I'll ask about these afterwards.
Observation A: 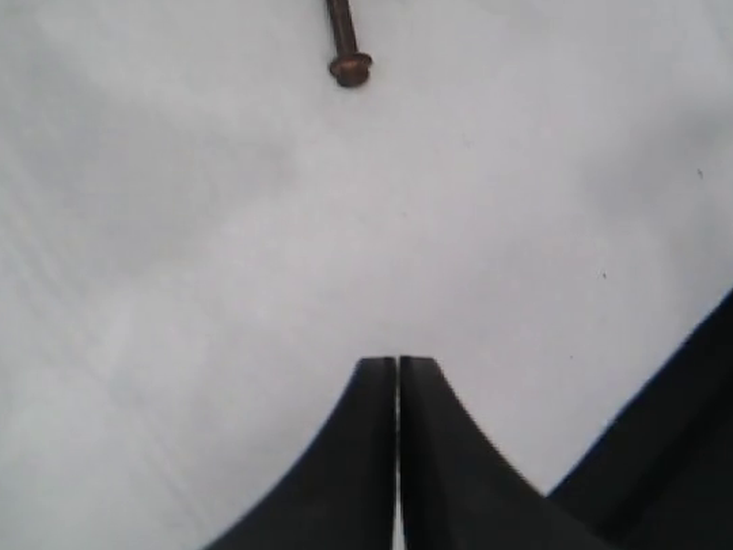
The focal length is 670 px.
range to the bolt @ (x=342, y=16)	29.5 cm
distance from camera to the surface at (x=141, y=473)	26.9 cm
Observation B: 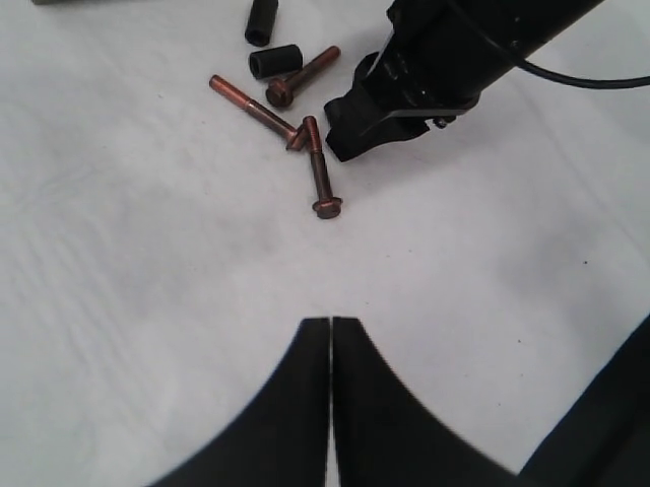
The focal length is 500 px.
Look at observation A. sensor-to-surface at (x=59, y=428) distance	25.9 cm
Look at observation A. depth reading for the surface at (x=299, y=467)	8.3 cm
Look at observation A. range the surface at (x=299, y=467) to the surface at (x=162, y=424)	20.6 cm
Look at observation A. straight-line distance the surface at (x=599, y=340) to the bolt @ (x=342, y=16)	21.4 cm
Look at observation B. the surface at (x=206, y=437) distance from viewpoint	28.2 cm
